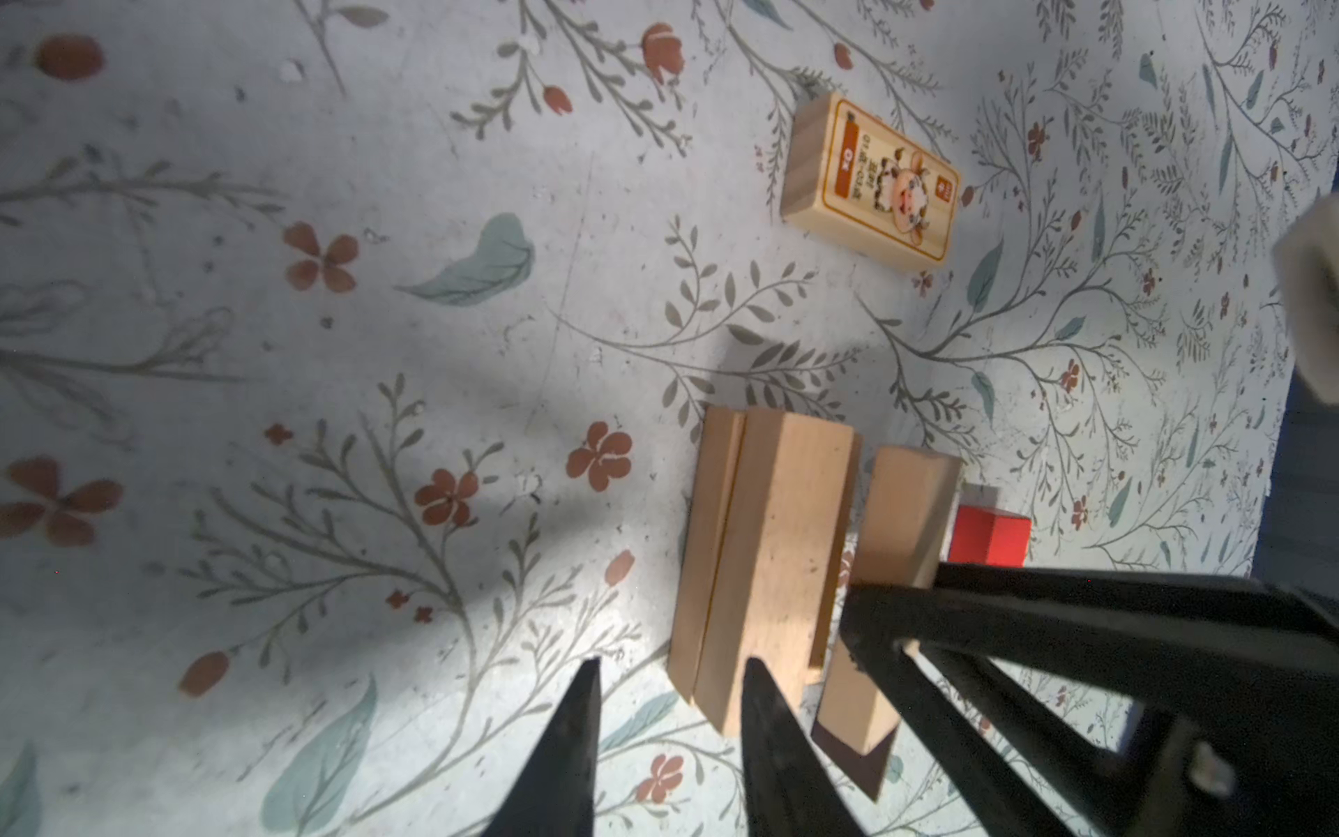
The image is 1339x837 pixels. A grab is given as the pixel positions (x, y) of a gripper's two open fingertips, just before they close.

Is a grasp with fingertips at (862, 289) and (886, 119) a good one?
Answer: Yes

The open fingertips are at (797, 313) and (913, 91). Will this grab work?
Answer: Yes

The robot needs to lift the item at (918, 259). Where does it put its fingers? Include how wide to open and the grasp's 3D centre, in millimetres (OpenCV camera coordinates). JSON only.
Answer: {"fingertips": [[849, 288], [879, 108]], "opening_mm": 52, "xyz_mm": [61, -64, 147]}

